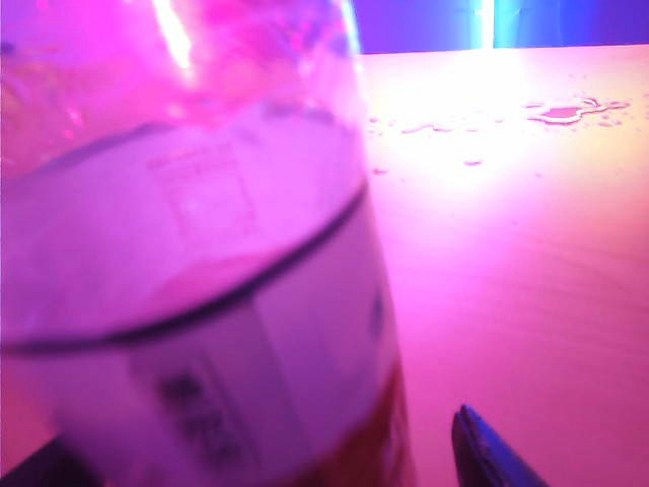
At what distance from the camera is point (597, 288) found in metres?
0.208

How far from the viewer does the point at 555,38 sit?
1.509 meters

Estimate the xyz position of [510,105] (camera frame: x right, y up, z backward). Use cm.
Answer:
(15.4, 11.7, -39.6)

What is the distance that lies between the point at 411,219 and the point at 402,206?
0.017m

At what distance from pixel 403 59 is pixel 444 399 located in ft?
1.596

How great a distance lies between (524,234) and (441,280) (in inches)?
2.24

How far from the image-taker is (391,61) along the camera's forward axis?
573 millimetres

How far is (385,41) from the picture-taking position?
1.803m

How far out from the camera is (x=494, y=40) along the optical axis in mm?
1607

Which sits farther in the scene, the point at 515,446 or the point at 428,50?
the point at 428,50

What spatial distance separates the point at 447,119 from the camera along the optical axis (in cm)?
39.6

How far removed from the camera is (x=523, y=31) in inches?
60.93

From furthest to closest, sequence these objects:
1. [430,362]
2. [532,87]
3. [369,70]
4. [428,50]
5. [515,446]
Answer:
1. [428,50]
2. [369,70]
3. [532,87]
4. [430,362]
5. [515,446]

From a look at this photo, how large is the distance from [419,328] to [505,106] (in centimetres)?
26.7

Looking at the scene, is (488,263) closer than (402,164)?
Yes

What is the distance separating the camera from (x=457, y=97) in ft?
1.416

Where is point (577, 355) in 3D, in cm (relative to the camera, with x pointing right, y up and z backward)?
(9.7, -4.4, -18.1)
